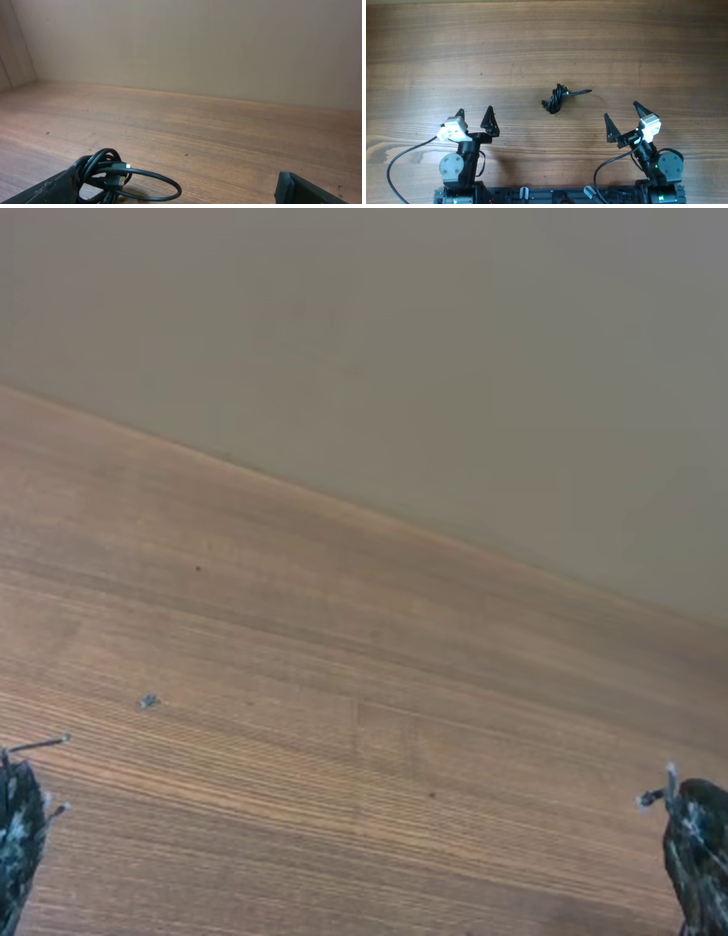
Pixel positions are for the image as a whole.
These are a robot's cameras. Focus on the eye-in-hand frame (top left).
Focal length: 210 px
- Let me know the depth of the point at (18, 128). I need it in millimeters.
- Roughly 542 millimeters
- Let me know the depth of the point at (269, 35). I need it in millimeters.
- Roughly 533 millimeters
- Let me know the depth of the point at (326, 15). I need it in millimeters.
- Roughly 472 millimeters
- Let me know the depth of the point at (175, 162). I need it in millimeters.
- Roughly 390 millimeters
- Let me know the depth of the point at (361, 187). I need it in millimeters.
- Roughly 313 millimeters
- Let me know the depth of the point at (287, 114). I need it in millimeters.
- Roughly 525 millimeters
